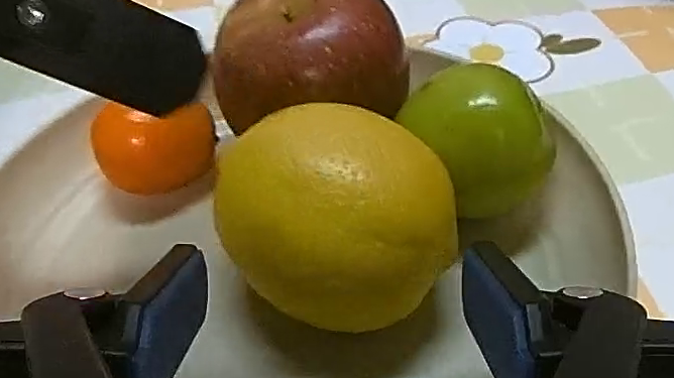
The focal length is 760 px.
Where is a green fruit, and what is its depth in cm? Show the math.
Position in the image: (481, 138)
Endpoints: (442, 71), (525, 199)
Size in pixels = √((525 - 442)² + (199 - 71)²) = 153 px
Real size ≈ 4.3 cm
Distance = focal length × real size / size in pixels = 760 × 4.3 / 153 = 21.4 cm
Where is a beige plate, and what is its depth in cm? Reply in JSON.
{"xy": [17, 213], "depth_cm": 23.1}
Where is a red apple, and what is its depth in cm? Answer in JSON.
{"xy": [309, 38], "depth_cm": 21.7}
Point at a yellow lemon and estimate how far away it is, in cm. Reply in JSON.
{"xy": [334, 213], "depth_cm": 16.5}
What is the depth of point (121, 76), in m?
0.135
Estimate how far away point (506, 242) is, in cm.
21.2
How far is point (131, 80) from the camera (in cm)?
13.7
